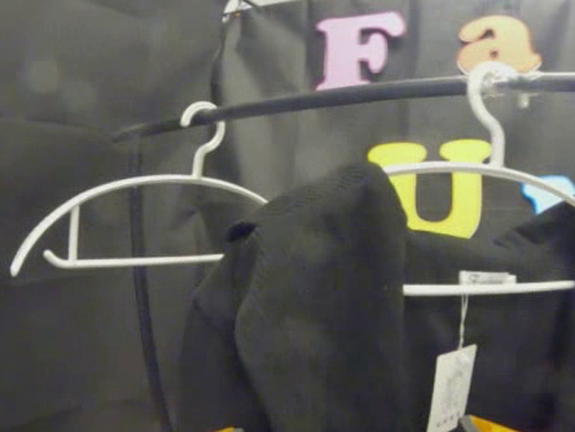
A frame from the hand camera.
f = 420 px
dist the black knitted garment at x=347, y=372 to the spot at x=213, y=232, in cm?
~108.5 cm
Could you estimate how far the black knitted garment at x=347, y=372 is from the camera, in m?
~0.240 m
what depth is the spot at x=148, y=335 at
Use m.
~0.604 m
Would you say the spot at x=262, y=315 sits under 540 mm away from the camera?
Yes
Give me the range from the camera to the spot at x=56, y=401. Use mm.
~819 mm
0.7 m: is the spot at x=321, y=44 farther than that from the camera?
Yes
